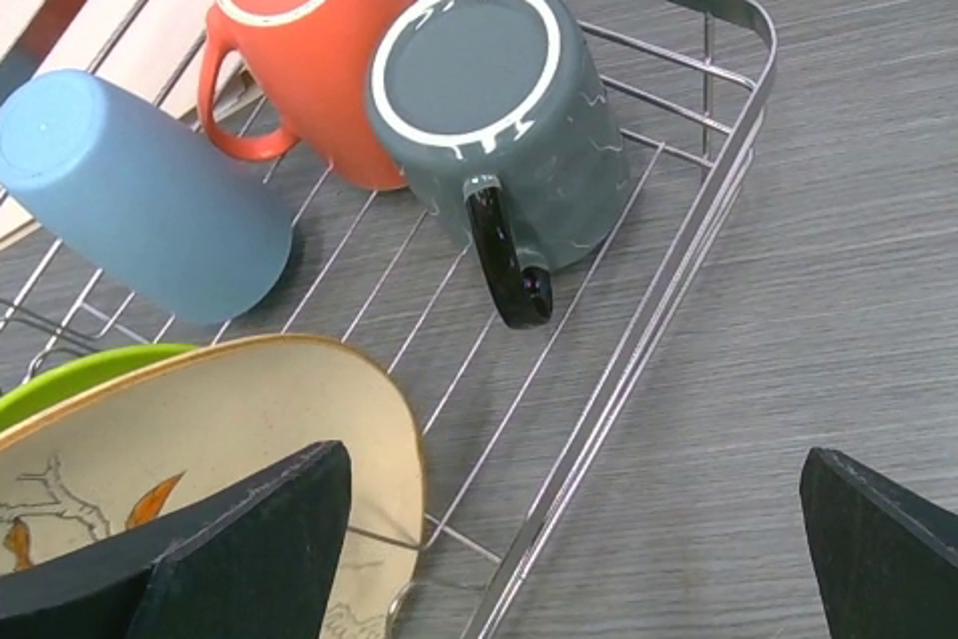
Operator: how far ahead of the gripper tips is the beige plate near (153,441) along its axis
(1) 30 mm
(2) 56 mm
Robot: 1
Operator: how far ahead of the gripper tips is the green plate near (51,380) along its axis
(1) 145 mm
(2) 33 mm
(3) 16 mm
(4) 70 mm
Robot: 4
Operator: how far ahead of the gripper tips is the light blue mug near (171,216) along its axis
(1) 89 mm
(2) 158 mm
(3) 51 mm
Robot: 2
